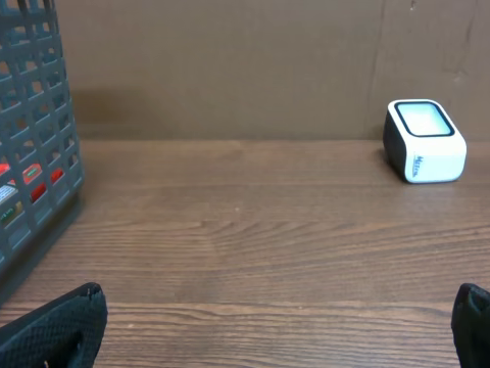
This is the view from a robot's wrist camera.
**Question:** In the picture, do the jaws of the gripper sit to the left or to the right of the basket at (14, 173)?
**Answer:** right

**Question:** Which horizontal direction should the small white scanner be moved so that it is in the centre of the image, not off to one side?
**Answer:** left

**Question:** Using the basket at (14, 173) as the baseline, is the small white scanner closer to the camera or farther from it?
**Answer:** farther

